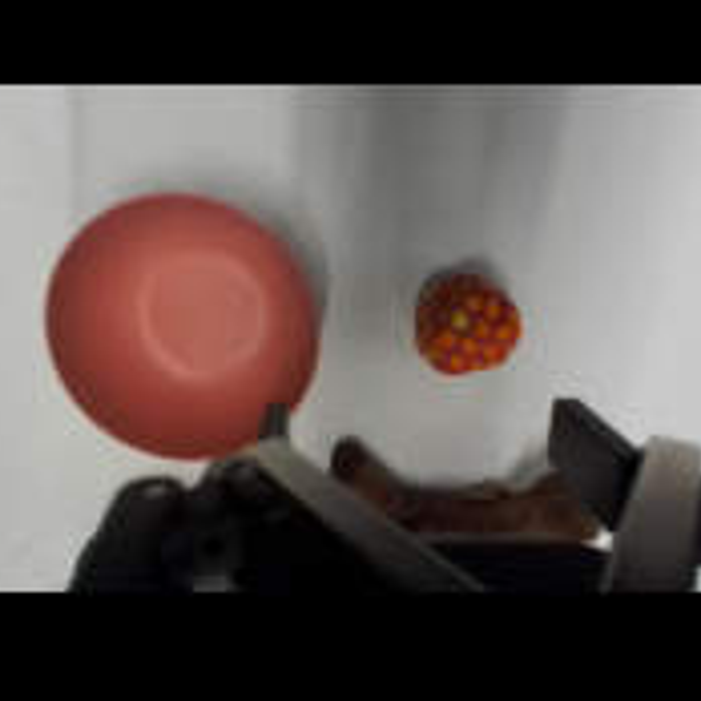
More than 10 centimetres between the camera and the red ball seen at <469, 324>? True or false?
true
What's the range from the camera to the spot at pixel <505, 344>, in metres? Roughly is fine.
The camera is 0.31 metres from the spot at pixel <505, 344>.
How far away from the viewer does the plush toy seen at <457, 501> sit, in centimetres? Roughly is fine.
Estimated at 39 centimetres.
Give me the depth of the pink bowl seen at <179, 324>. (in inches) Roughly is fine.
That's 14 inches.
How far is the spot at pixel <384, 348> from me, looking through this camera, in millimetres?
The spot at pixel <384, 348> sits about 365 millimetres away.
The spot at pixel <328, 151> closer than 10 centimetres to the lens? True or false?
false
